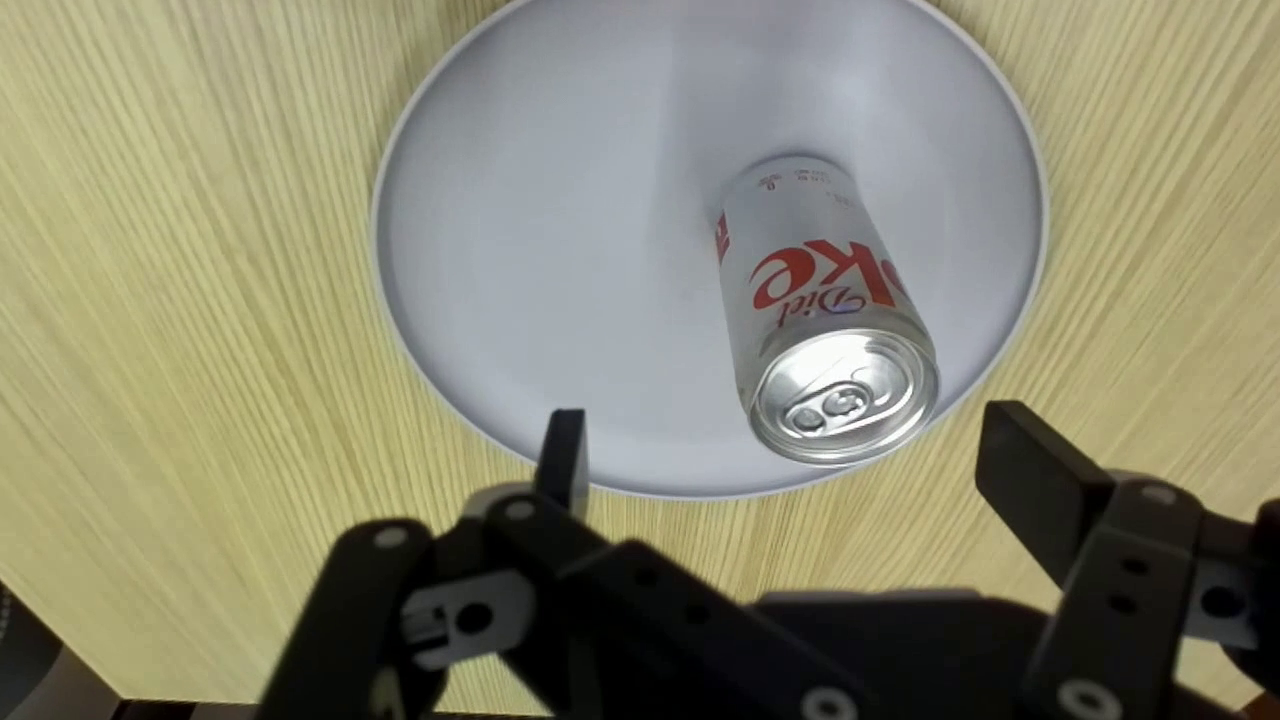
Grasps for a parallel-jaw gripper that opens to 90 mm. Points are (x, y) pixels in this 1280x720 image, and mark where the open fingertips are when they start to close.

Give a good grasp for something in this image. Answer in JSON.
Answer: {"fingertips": [[704, 362], [956, 305]]}

